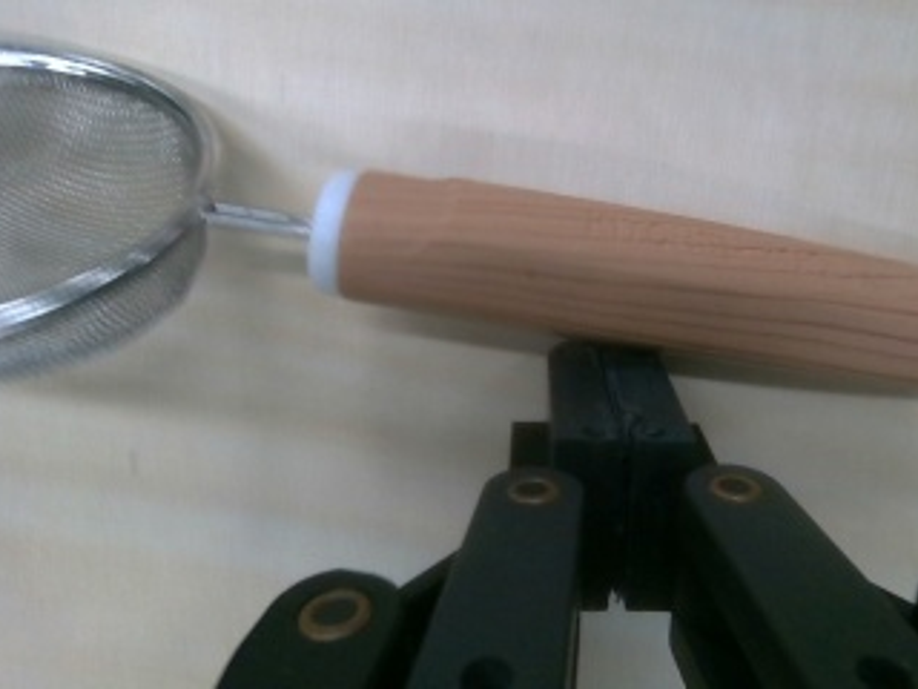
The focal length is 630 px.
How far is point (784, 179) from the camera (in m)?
0.11
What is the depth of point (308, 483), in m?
0.13
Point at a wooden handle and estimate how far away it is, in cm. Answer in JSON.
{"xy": [575, 265], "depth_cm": 10.4}
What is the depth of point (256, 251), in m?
0.12
